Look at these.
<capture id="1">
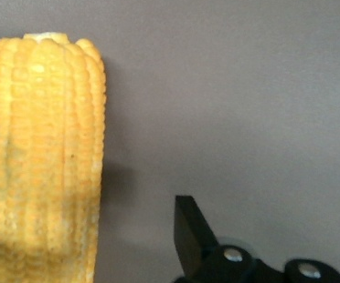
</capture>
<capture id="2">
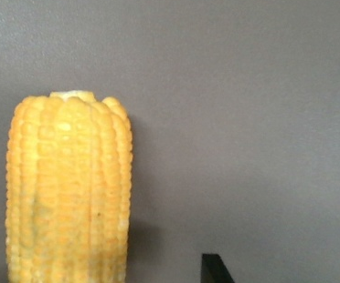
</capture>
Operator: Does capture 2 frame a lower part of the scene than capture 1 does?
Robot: no
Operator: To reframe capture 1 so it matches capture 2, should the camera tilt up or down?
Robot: up
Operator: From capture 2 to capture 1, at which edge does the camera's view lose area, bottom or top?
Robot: top
